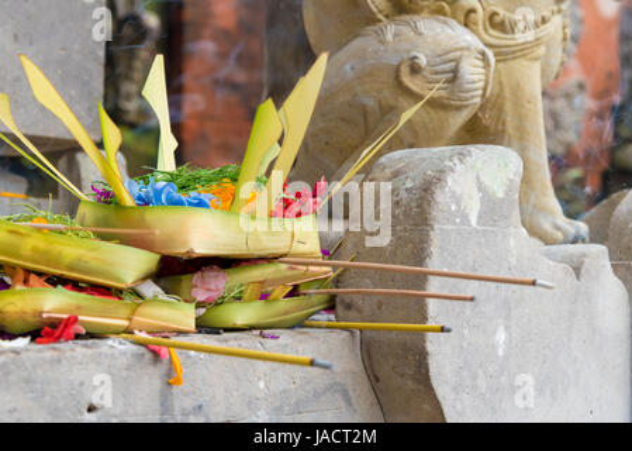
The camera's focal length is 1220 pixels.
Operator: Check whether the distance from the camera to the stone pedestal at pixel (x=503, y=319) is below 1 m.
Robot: yes
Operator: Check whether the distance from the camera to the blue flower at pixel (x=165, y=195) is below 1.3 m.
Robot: yes
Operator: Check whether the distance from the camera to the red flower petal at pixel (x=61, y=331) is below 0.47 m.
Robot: no
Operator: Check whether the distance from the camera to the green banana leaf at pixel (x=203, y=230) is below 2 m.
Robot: yes
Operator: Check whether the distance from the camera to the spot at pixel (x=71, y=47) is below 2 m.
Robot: yes
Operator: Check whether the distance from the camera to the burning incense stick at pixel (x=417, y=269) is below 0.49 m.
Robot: no
